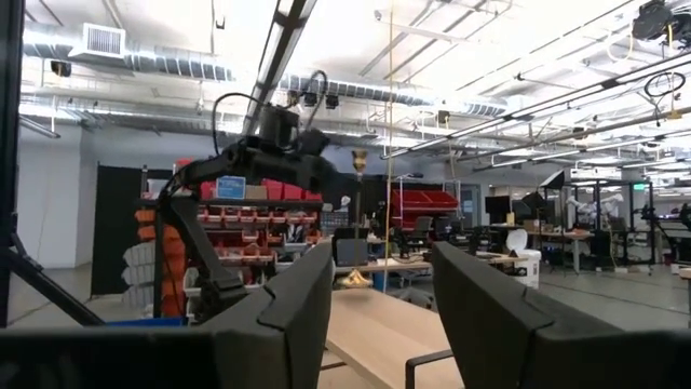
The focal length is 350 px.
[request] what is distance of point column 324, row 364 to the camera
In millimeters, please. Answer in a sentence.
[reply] The distance from the camera to point column 324, row 364 is 683mm.
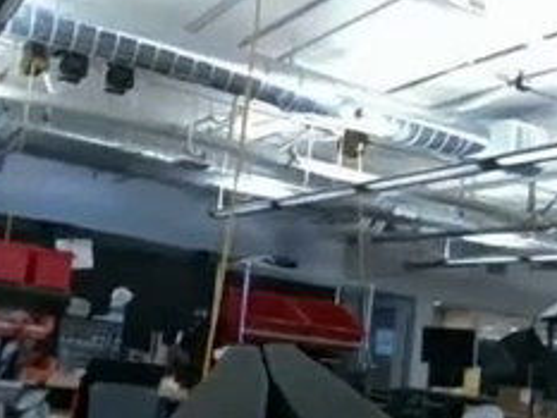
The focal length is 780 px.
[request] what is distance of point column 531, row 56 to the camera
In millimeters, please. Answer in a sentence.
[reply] The distance from the camera to point column 531, row 56 is 4115mm.
